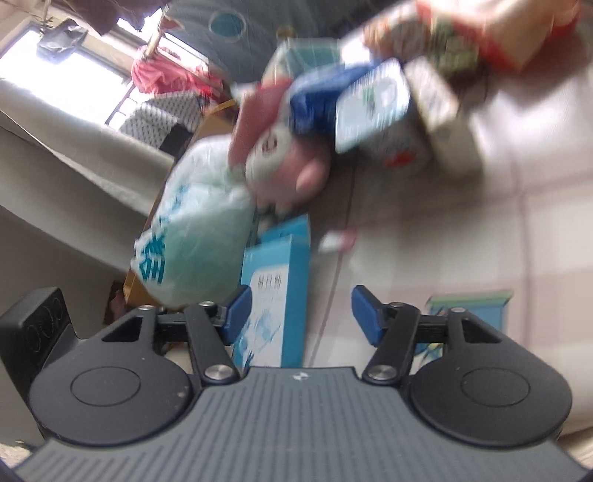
Input: Give me the depth of point [213, 43].
A. 196.3 cm
B. 135.0 cm
Output: B
Input: Estimate how far from the lens point [449, 244] is.
A. 11.3 cm
B. 16.7 cm
Output: B
Input: Give the depth of point [377, 145] relative to the camera.
A. 37.1 cm
B. 19.1 cm
C. 9.9 cm
Output: B
Input: Which one's nearer, point [471, 230] or point [500, 396]?
A. point [471, 230]
B. point [500, 396]
Output: B
Input: Judging by depth only, is point [325, 218] nearer to the viewer than point [257, 60]?
A. No
B. Yes
Output: B
